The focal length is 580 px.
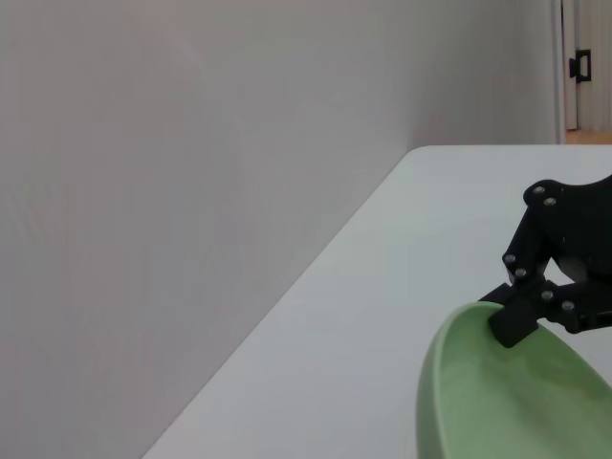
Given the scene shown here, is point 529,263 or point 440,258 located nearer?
point 529,263

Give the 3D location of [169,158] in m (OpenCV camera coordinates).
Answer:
(-0.098, -0.056, 0.442)

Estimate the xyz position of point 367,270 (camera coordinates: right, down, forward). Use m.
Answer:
(0.071, 0.040, 0.607)

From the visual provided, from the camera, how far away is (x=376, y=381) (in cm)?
47.1

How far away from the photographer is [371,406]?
45.0 cm

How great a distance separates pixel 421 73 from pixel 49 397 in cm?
65.7

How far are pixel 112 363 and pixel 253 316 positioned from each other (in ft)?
0.55

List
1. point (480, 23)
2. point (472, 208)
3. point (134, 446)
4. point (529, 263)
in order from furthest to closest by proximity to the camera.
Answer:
point (480, 23)
point (472, 208)
point (134, 446)
point (529, 263)

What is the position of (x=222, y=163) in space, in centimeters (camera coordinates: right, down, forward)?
(-6.5, -5.9, 49.3)

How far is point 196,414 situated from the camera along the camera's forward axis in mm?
486

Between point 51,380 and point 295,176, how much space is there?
0.30 metres

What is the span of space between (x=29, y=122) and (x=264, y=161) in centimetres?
23.5

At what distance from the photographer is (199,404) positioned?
19.42 inches

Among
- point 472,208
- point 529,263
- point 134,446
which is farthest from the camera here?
point 472,208

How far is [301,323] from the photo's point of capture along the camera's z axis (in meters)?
0.56

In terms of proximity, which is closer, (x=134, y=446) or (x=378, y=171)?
(x=134, y=446)

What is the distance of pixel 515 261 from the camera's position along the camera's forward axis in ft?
0.96

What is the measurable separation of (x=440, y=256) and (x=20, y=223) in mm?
396

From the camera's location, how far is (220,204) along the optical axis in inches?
19.57

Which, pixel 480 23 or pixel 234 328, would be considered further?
pixel 480 23

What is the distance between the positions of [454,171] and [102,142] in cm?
47.9

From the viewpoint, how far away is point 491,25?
110.7cm

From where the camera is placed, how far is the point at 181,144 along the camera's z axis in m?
0.45
